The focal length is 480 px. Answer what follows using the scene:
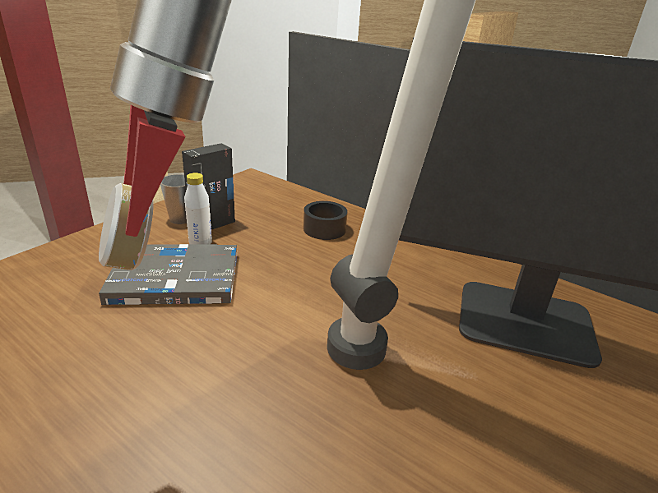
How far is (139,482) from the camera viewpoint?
53.4cm

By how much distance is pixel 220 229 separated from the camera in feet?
3.43

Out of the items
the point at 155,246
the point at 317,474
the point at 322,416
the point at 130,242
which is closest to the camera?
the point at 130,242

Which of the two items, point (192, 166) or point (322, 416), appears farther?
point (192, 166)

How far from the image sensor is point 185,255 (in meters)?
0.90

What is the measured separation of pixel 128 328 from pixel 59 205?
1.79 meters

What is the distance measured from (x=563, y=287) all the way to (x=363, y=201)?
62.4cm

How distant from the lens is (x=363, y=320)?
0.66 metres

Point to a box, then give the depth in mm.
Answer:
(174, 276), 839 mm

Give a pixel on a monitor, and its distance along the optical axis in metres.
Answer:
[543, 187], 0.704 metres

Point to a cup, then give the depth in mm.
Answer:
[174, 197], 1015 mm

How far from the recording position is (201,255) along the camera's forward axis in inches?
35.62

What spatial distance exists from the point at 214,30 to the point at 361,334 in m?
0.44

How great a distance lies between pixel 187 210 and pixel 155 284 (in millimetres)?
187

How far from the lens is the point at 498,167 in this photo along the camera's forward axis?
0.71 metres

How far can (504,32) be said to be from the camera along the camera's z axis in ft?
8.04

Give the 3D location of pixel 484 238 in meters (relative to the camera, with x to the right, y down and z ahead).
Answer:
(0.251, -0.013, 0.769)

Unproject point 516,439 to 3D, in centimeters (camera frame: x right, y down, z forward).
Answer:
(24.2, 24.9, 61.4)

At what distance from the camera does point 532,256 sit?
2.490 feet

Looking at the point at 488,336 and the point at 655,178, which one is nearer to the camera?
the point at 655,178
